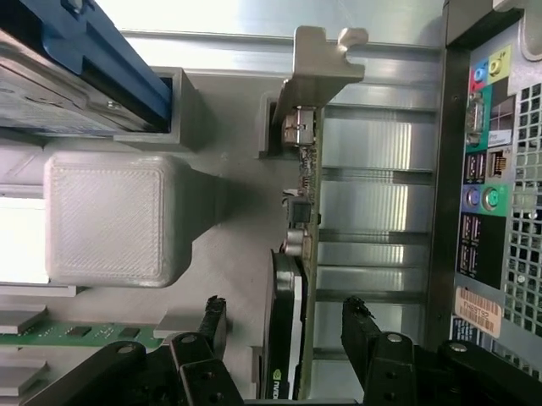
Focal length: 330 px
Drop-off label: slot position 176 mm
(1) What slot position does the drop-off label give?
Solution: The label gives a slot position of 176 mm.
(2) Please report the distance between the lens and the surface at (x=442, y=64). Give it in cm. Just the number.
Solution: 19.9
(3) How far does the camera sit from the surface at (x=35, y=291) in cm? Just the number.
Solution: 19.5
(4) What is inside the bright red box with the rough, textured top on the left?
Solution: The box with the textured top on the left is whitish and translucent, not red, and its contents can't be made out.
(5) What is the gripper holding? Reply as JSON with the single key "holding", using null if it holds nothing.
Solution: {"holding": null}
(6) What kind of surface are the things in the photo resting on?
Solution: They are on a flat, light grey surface, with ridged shiny metal beside it.
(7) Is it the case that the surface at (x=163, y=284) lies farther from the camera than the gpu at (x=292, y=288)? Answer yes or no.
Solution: no
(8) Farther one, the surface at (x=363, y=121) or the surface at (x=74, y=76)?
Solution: surface at (x=363, y=121)
